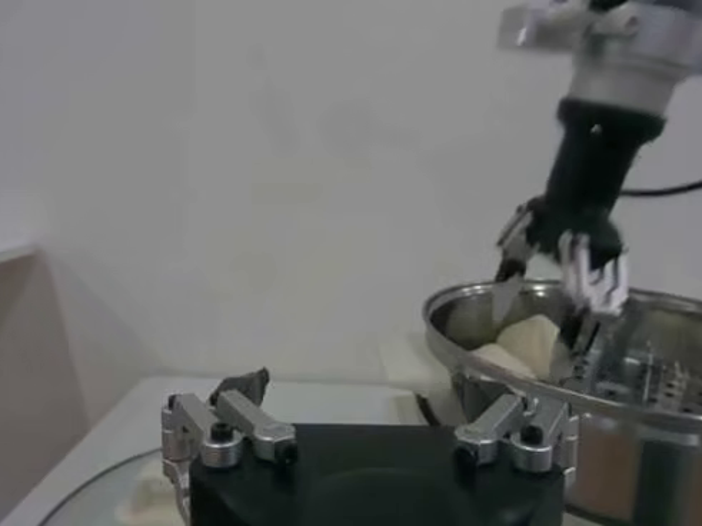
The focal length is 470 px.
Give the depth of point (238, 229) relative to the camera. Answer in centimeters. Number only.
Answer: 68.2
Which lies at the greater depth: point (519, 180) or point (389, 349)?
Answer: point (519, 180)
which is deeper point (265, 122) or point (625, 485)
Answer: point (265, 122)
